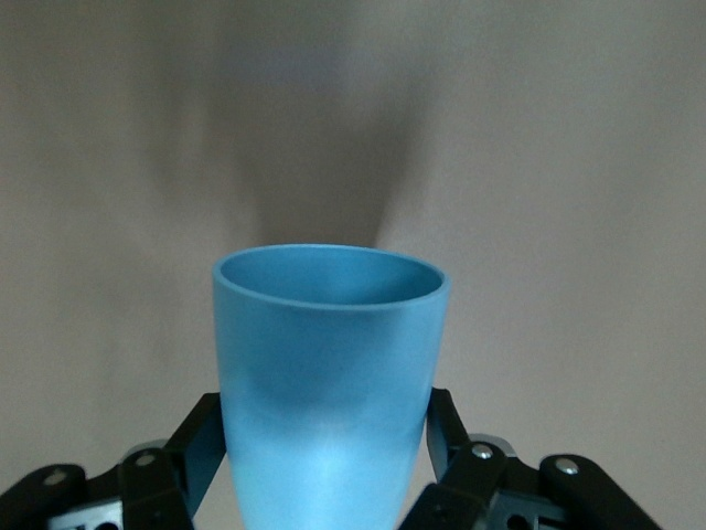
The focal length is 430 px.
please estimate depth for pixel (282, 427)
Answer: 12.7cm
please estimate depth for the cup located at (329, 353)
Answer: 11.9cm
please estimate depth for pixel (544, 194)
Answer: 23.4cm
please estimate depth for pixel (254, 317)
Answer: 12.0cm
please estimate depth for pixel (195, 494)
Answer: 12.8cm
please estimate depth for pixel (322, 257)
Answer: 18.5cm
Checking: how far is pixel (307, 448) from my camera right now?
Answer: 12.7cm
